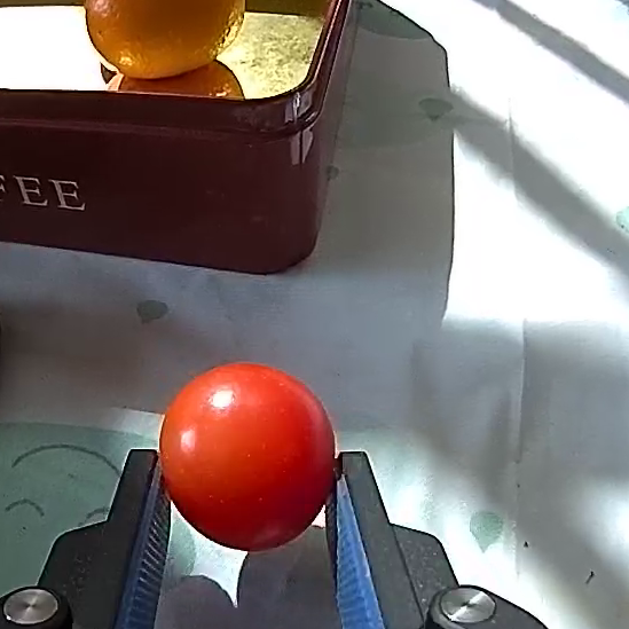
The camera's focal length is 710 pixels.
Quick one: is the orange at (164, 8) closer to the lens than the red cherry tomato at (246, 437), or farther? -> farther
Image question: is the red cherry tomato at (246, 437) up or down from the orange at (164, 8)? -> down
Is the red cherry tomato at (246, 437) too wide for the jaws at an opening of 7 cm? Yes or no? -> no
